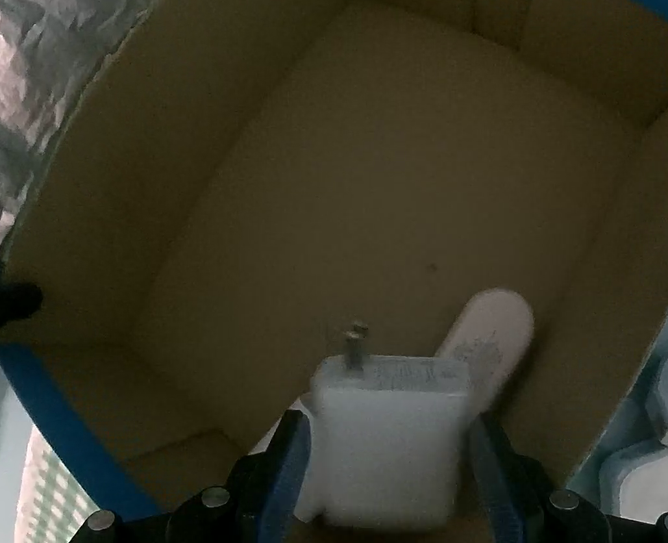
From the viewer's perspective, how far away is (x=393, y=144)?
0.215 metres

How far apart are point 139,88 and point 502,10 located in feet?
0.638

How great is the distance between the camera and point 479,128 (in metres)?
0.204

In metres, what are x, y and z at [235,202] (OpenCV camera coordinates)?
(-0.060, -0.042, 0.237)

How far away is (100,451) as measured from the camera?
14.4 cm

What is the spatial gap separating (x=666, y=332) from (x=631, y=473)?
83 mm

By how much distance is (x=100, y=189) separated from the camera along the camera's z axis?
7.00 inches

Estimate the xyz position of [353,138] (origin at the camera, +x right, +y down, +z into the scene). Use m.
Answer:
(0.009, -0.077, 0.222)

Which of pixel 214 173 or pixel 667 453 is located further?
pixel 214 173

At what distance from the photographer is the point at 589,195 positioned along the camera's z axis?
0.599 feet

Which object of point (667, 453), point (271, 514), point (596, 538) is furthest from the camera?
point (667, 453)

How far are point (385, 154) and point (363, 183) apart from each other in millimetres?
21

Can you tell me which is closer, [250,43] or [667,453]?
[667,453]

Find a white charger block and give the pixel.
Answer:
[385, 440]

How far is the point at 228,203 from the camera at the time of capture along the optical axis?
0.781ft

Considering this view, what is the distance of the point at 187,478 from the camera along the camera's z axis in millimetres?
164

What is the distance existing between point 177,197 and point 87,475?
0.160 meters

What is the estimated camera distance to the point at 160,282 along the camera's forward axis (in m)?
0.244
